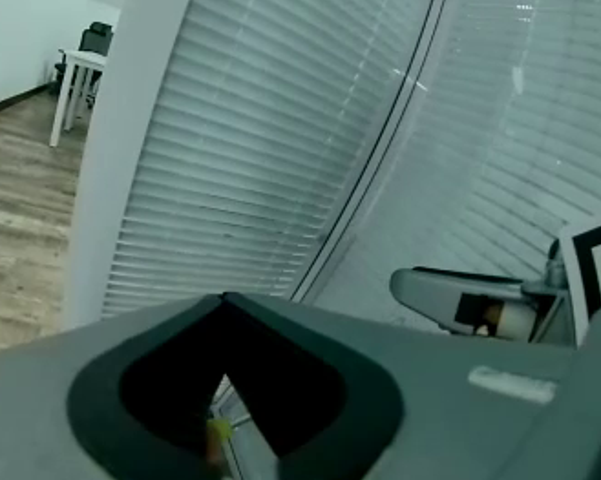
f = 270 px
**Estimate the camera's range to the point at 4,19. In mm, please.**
869 mm

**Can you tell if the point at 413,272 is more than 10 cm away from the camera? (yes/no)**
yes

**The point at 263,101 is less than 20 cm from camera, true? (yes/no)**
no

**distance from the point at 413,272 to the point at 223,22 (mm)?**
343 mm

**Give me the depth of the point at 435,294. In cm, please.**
19.5 cm

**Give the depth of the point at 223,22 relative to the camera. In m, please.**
0.266 m

